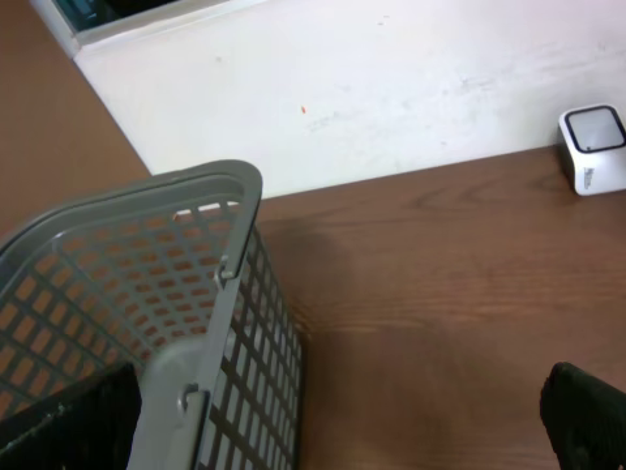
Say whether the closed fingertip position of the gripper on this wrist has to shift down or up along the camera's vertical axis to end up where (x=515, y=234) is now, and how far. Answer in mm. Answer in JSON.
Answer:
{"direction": "up", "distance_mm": 35}

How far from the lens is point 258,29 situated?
0.66 metres

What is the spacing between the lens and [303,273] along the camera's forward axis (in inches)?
27.15

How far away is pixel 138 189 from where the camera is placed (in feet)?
1.49

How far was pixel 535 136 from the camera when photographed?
724 millimetres

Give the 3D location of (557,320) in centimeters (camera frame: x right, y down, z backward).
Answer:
(29.6, 10.4, -49.5)

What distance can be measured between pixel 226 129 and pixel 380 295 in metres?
0.41

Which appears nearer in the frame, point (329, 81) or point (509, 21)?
point (509, 21)

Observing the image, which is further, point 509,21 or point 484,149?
point 484,149

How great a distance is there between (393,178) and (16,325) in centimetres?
60.9

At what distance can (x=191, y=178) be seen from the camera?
17.27 inches

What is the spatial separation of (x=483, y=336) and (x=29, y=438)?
520 millimetres

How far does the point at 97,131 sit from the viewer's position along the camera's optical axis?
735 millimetres

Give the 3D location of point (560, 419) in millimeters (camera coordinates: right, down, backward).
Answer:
(52, 39, -85)

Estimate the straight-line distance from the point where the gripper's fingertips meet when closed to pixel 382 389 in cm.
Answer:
44.5

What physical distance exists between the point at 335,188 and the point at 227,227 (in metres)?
0.39

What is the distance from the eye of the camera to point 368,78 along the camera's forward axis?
69.2 centimetres

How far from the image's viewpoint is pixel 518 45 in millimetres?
629

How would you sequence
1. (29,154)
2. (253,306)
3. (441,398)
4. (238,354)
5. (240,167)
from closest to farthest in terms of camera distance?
(238,354), (253,306), (240,167), (441,398), (29,154)

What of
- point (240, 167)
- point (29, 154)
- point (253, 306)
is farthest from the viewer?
point (29, 154)

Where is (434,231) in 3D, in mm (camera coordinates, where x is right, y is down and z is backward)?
(194, -5, -664)

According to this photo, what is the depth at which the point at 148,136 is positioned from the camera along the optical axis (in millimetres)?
806

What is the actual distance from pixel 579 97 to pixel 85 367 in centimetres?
81.9

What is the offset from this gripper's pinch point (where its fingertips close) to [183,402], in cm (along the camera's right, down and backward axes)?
(-7.8, 6.2, -15.1)

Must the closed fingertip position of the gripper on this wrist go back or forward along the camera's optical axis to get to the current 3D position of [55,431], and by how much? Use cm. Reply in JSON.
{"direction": "back", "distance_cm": 2.1}

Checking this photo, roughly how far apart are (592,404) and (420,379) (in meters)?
0.45

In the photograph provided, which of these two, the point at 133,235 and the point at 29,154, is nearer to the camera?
the point at 133,235
